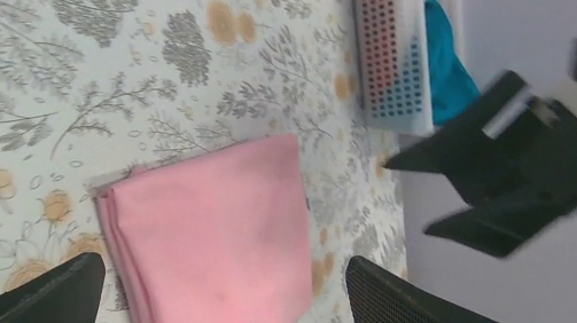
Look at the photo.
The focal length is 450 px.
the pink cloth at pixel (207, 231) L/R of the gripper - left
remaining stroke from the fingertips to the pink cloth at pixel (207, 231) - 5 in
